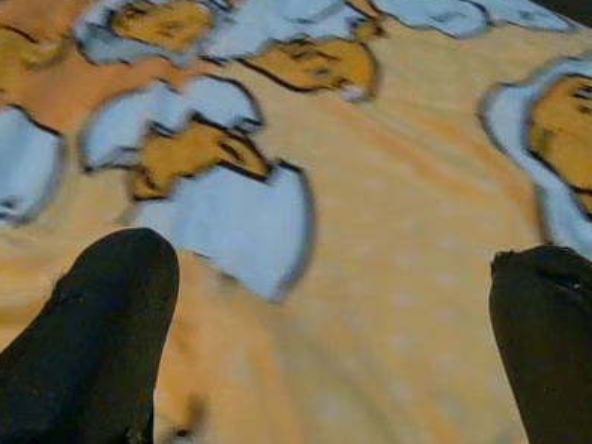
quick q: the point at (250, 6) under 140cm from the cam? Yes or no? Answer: Yes
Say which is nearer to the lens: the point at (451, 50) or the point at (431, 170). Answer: The point at (431, 170)
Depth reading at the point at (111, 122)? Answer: 45.9cm
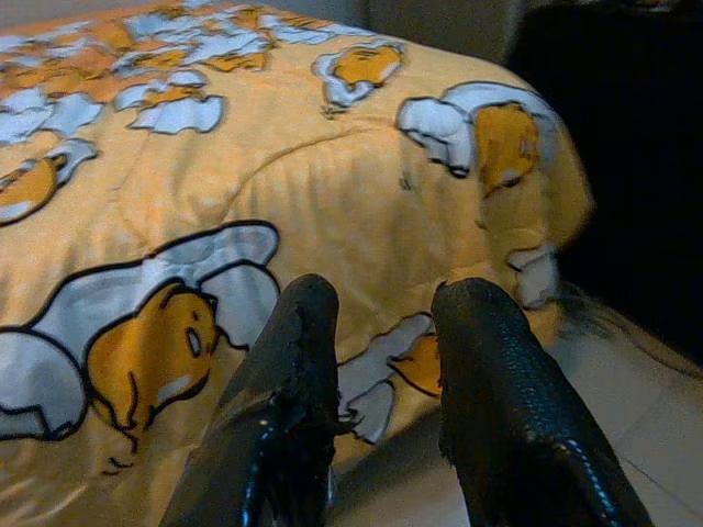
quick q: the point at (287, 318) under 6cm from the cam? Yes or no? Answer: No
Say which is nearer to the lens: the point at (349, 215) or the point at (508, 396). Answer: The point at (508, 396)
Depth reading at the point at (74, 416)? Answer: 39.1cm
